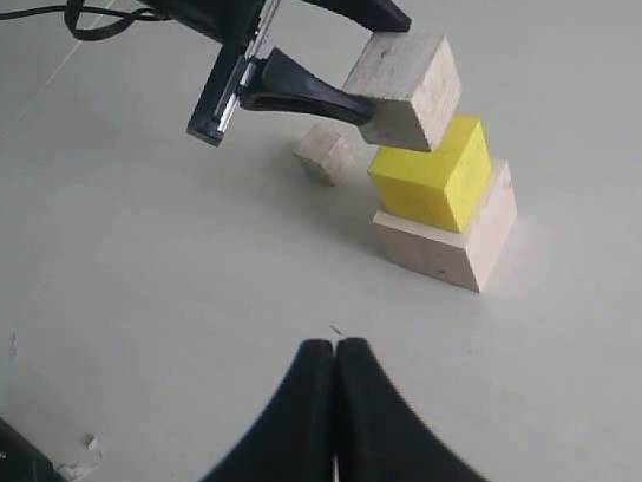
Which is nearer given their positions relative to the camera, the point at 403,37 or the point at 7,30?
the point at 403,37

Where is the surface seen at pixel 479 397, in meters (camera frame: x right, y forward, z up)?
(0.119, 0.443, -0.117)

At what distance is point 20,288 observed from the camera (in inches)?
27.13

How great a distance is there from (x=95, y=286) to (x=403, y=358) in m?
0.361

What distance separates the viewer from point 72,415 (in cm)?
57.3

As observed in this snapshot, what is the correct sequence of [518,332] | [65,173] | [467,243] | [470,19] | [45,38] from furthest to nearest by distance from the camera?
[45,38]
[65,173]
[470,19]
[518,332]
[467,243]

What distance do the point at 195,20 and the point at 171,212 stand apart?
14.03 inches

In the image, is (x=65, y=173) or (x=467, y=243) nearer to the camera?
(x=467, y=243)

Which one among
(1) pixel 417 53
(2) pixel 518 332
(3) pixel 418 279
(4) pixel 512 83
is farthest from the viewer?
(4) pixel 512 83

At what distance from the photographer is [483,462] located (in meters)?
0.420

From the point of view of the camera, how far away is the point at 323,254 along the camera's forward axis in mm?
557

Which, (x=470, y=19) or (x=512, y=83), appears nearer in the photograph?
(x=512, y=83)

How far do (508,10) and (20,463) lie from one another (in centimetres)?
65.5

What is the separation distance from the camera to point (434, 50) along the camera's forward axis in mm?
322

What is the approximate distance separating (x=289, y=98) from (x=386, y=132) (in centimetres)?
7.2

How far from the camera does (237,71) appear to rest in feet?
0.970

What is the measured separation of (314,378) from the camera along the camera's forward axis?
0.099m

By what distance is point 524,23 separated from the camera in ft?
1.996

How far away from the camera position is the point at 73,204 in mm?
729

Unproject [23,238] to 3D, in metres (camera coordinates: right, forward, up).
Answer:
(-0.370, 0.733, 0.004)

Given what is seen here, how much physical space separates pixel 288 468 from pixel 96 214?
2.258 feet

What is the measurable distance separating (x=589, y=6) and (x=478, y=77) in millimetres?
132

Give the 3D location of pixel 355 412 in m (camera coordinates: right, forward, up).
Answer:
(0.005, 0.088, -0.026)
